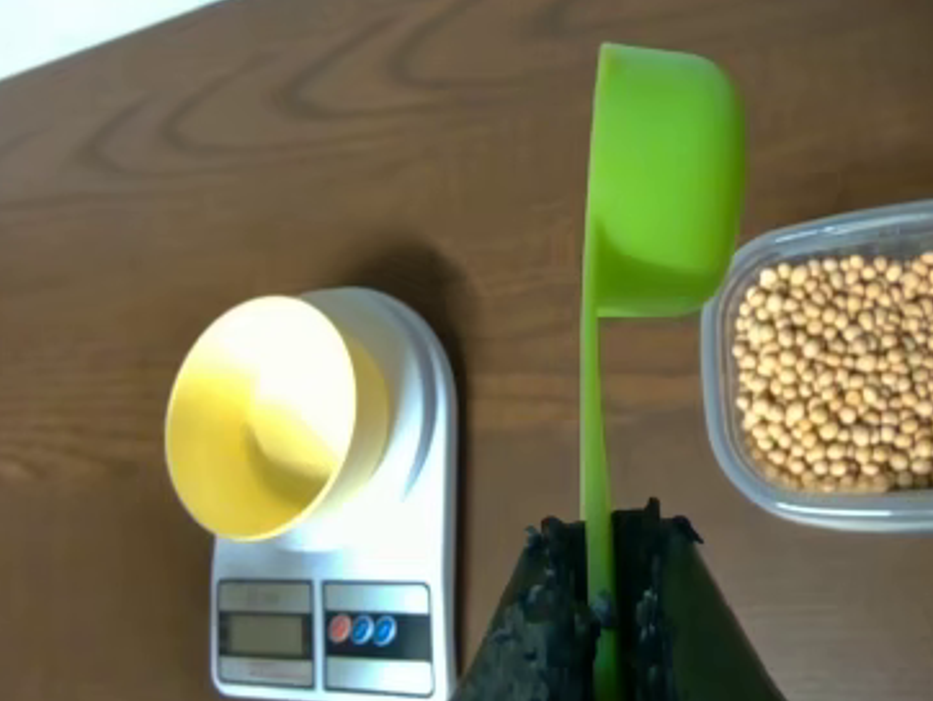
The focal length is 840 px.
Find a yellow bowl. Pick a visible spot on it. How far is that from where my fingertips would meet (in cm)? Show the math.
Where the fingertips would meet: at (580, 608), depth: about 9.5 cm
Yellow bowl: at (277, 408), depth: about 45.2 cm
Forward = object depth - fingertip depth = 45.2 - 9.5 = 35.7 cm
Right of the fingertips: about -16.5 cm
Down from the fingertips: about 2.3 cm
Distance = sqrt(forward^2 + right^2 + down^2) = sqrt(35.7^2 + (-16.5)^2 + 2.3^2) = 39.4 cm
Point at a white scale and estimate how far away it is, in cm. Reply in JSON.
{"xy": [336, 591], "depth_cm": 44.0}
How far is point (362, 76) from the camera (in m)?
0.56
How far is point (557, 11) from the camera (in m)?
0.51
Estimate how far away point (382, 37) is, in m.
0.56
